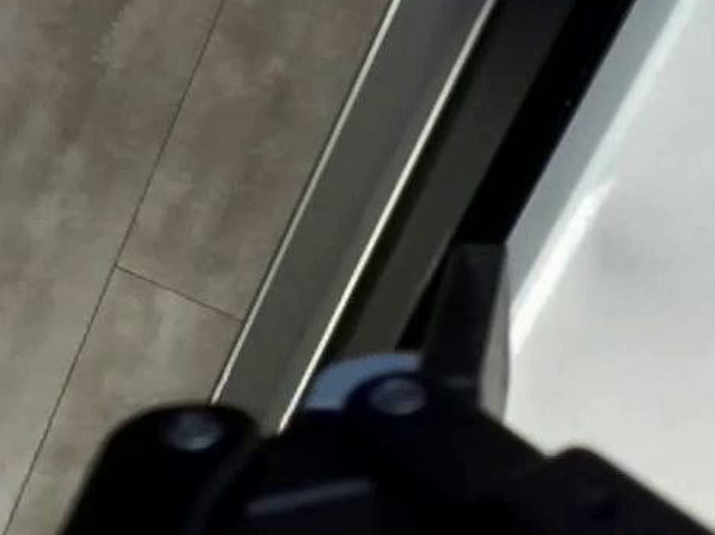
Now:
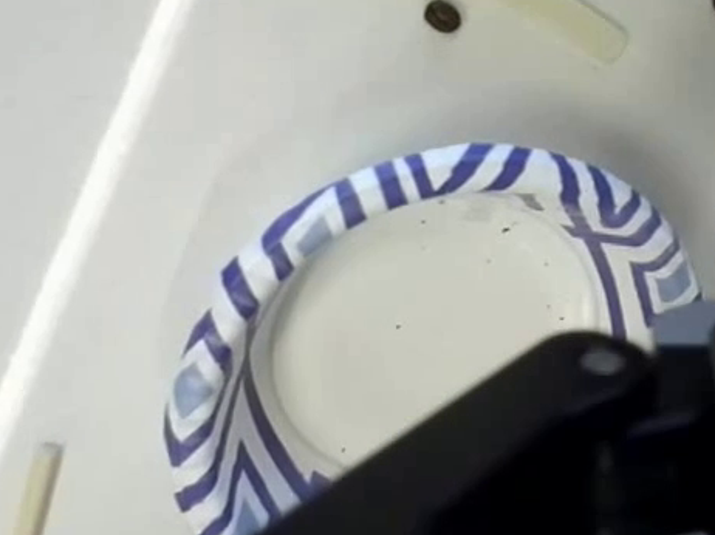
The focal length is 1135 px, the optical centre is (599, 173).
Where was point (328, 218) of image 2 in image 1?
out of view
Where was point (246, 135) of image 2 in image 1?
out of view
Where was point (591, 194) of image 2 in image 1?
out of view
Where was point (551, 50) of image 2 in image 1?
out of view
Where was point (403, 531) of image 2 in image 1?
on the gripper
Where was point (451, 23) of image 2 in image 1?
out of view
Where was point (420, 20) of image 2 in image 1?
out of view
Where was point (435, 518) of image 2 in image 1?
on the gripper
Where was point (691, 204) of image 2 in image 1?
out of view
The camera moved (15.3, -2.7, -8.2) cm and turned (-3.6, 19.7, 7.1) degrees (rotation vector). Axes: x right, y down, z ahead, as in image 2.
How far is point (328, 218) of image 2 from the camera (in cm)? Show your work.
Same point in image 1: out of view, so can't triangulate
Depth by eye ≈ 27.5 cm
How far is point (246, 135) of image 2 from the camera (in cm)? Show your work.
Same point in image 1: out of view, so can't triangulate
Depth by eye ≈ 29.8 cm
